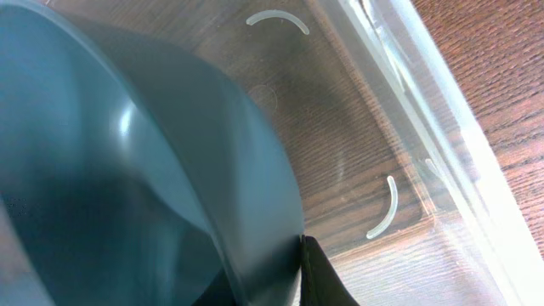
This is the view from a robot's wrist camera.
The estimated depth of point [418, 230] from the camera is 0.152 m.
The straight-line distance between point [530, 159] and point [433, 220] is 0.052 m.
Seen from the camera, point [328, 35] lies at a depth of 0.153 m.
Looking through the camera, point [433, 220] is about 0.148 m away.
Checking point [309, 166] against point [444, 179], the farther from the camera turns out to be point [309, 166].
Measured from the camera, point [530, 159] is 0.128 m away.
